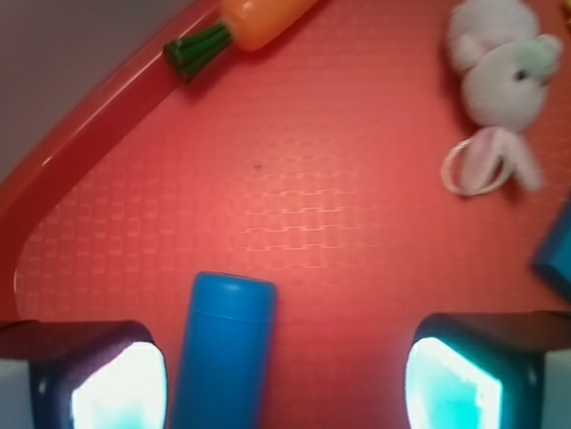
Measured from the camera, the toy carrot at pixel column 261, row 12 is 15.0 centimeters away.
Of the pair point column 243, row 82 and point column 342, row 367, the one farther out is point column 243, row 82.
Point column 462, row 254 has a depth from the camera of 14.8 centimeters.
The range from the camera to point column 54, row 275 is 14.6 centimeters.
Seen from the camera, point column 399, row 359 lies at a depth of 13.9 centimeters.
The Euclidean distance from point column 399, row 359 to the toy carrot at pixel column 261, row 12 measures 16.8 centimeters.
